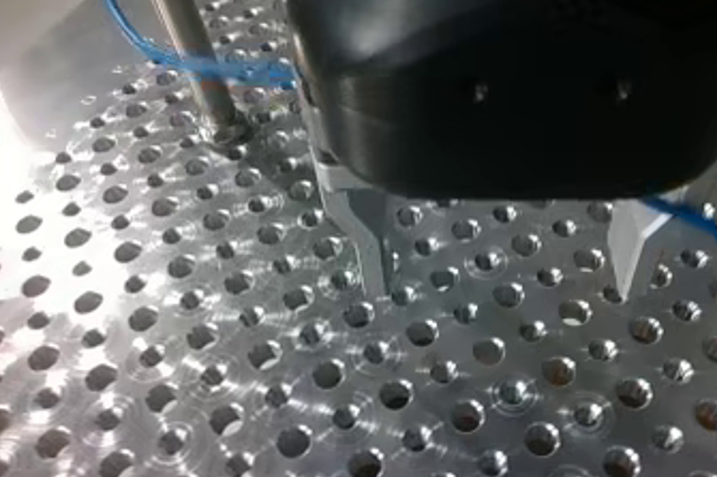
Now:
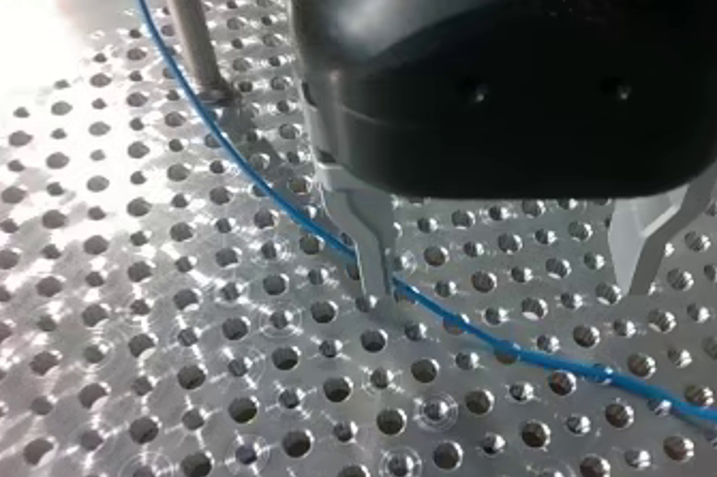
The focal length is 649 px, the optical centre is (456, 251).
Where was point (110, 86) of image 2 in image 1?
[115, 148]
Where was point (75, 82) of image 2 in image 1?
[76, 152]
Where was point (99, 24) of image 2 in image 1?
[88, 89]
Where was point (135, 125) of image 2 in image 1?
[154, 181]
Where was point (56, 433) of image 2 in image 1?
out of view
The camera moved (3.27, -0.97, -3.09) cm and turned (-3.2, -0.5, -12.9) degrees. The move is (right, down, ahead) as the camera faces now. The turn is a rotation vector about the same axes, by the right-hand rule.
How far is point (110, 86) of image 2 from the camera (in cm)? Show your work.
Same point in image 1: (115, 148)
Lens distortion: small
Corrected for the turn = (115, 148) rotated by (3.2, 0.5, 12.9) degrees = (153, 37)
Parallax in y = 37 − 86 = -49 px
Pixels from centre = 37 − 251 = -214 px
Depth = (focal length × move down − pixels from centre × move ahead) / parallax = (649 × (-0.97) − (-214) × (-3.09)) / (-49) = (-629.53 − 661.26) / (-49) = -1290.79 / (-49) = 26.3 cm
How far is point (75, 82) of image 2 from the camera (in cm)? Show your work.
Same point in image 1: (76, 152)
Lens distortion: small
Corrected for the turn = (76, 152) rotated by (3.2, 0.5, 12.9) degrees = (114, 33)
Parallax in y = 33 − 82 = -49 px
Pixels from centre = 33 − 251 = -218 px
Depth = (focal length × move down − pixels from centre × move ahead) / parallax = (649 × (-0.97) − (-218) × (-3.09)) / (-49) = (-629.53 − 673.62) / (-49) = -1303.15 / (-49) = 26.6 cm
